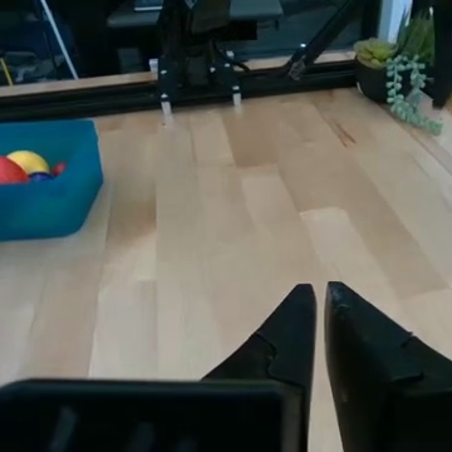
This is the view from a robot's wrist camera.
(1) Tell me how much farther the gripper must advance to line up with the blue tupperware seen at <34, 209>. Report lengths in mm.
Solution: 249 millimeters
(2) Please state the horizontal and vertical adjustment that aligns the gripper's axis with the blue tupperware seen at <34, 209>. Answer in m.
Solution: left by 0.233 meters; down by 0.050 meters
